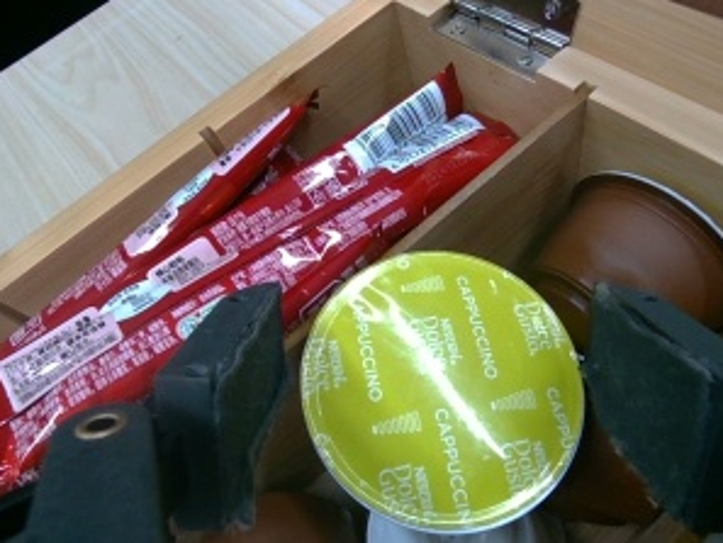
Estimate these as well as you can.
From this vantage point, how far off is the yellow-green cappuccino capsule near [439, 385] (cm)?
9.6
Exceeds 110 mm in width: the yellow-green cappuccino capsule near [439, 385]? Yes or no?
No
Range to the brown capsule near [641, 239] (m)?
0.121
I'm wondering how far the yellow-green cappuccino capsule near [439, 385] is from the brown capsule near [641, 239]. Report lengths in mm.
61
